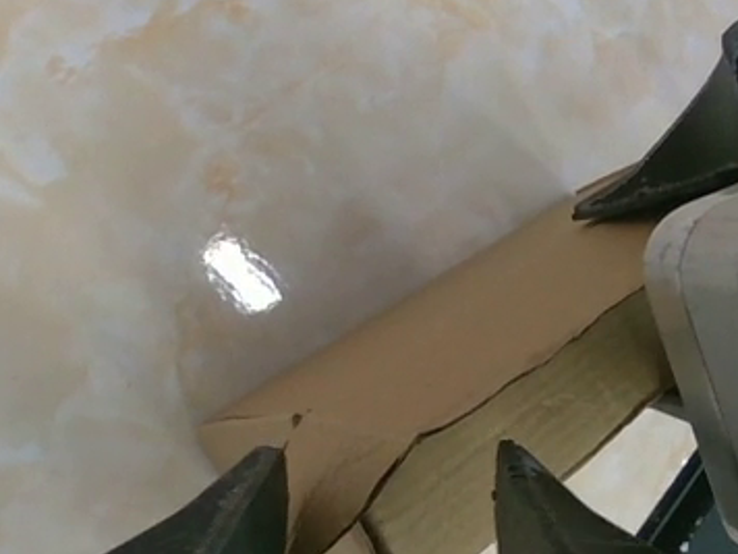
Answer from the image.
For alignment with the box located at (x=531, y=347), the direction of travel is right.
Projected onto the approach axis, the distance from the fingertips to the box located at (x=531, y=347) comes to 2.5 centimetres.
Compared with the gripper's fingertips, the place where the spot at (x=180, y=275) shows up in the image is higher.
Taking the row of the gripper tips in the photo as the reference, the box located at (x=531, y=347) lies above it.
